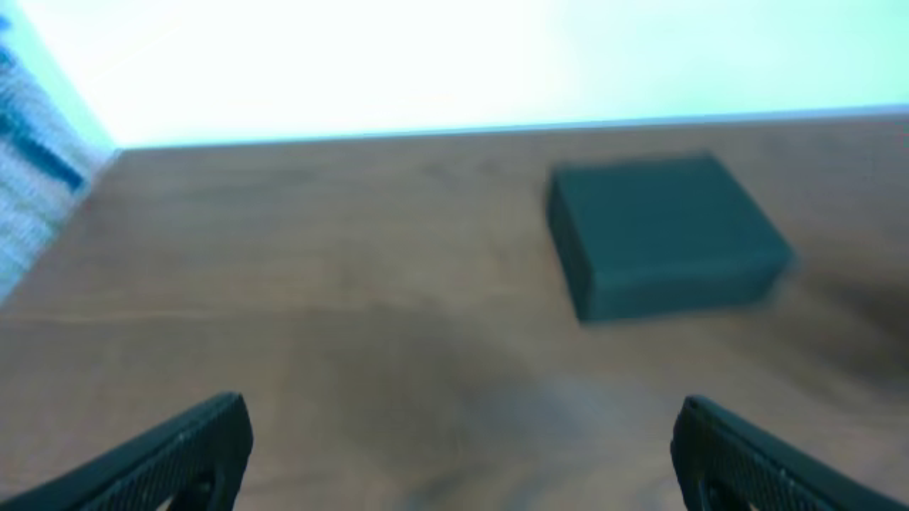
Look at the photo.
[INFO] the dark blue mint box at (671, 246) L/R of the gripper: Right.
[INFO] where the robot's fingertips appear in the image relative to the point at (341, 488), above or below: Above.
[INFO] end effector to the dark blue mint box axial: 0.349 m.
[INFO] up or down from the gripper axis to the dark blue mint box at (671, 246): Down.
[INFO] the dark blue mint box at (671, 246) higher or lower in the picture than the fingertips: Higher.
